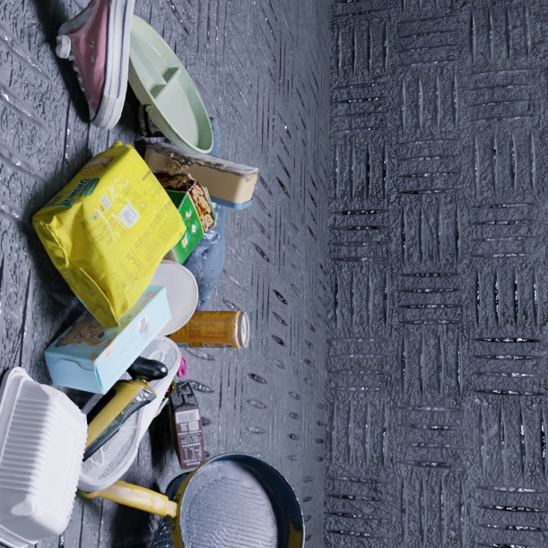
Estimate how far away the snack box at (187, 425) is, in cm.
131.3
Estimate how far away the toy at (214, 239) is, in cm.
137.8
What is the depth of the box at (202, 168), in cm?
124.4
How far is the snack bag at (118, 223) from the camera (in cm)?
100.7
